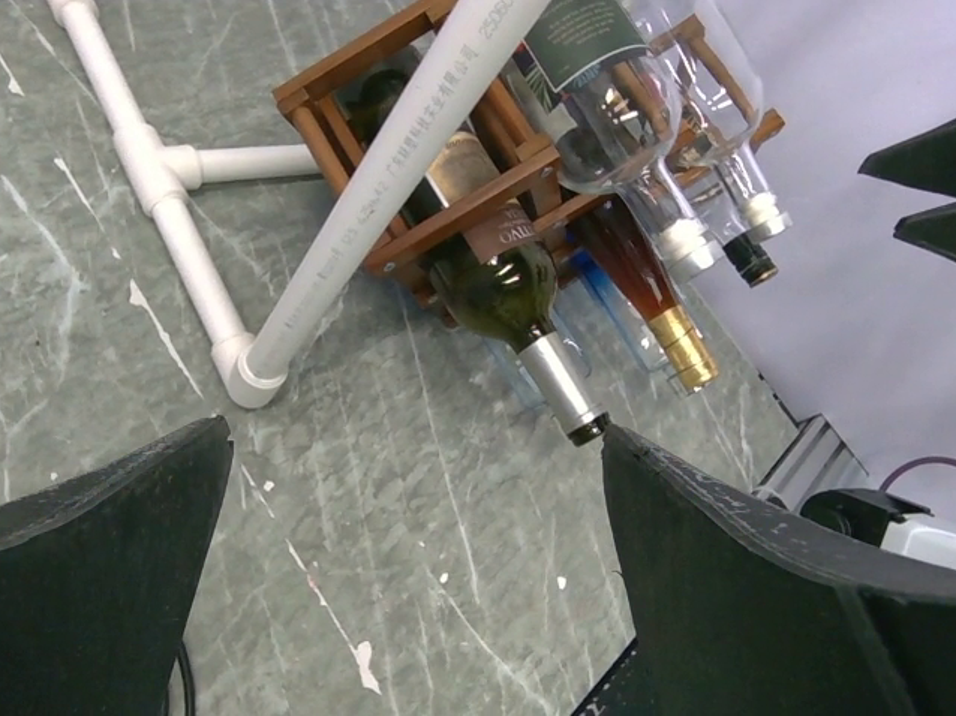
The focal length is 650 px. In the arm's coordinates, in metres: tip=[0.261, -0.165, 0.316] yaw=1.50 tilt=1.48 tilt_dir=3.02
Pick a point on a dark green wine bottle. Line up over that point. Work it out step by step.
Dark green wine bottle: pixel (511, 289)
Spot straight below the gripper: (191, 643)
Offset right in the picture ≈ 0.120 m
Offset up in the picture ≈ 0.184 m
Picture right, in the arm's axes = (cos(yaw), sin(yaw)) = (cos(1.50), sin(1.50)) = (0.071, 0.997)
Picture up, in the arm's axes = (-sin(yaw), cos(yaw)) = (-0.997, 0.071)
Move = offset right * picture right + offset up * picture up = 0.120 * (0.071, 0.997) + 0.184 * (-0.997, 0.071) = (-0.175, 0.133) m
Target = tip + move = (0.261, -0.165) + (-0.175, 0.133) = (0.086, -0.032) m
Distance to move = sqrt((-0.175)^2 + 0.133^2) = 0.220 m
Already lined up (within 0.02 m)? 0.220 >= 0.02, so no
